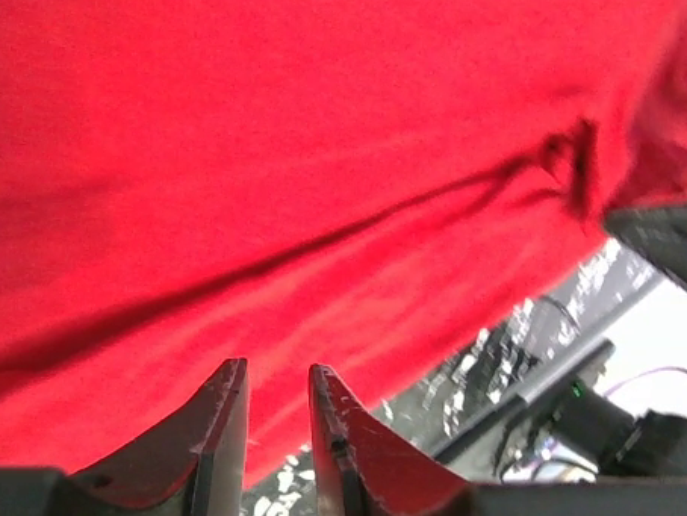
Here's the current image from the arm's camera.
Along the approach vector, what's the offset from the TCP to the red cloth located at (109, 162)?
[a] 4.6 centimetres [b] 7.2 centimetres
a
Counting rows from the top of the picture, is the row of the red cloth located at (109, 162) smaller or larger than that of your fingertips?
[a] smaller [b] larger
a
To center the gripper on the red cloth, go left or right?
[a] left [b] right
a
